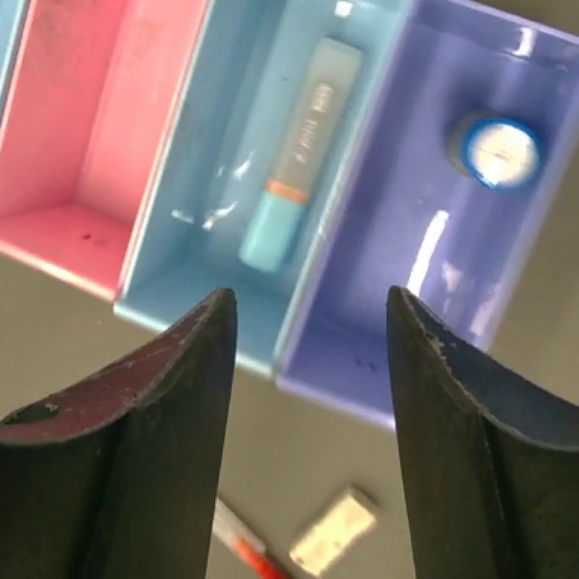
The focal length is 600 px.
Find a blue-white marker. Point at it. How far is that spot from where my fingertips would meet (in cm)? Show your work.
Where the fingertips would meet: at (310, 301), depth ~ 14.9 cm
Blue-white marker: at (300, 152), depth ~ 28.8 cm
Forward = object depth - fingertip depth = 28.8 - 14.9 = 13.9 cm
Right of the fingertips ~ -0.8 cm
Down from the fingertips ~ -5.3 cm
Total distance = sqrt(forward**2 + right**2 + down**2) = sqrt(13.9**2 + (-0.8)**2 + (-5.3)**2) = 14.9 cm
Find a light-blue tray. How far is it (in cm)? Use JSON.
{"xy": [199, 255], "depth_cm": 32.3}
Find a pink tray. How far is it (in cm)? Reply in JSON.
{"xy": [84, 78], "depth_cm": 29.6}
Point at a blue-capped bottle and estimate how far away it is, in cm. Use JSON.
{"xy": [496, 146], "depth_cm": 22.8}
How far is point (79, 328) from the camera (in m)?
0.344
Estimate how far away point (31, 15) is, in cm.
24.4
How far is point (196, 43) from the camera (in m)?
0.233
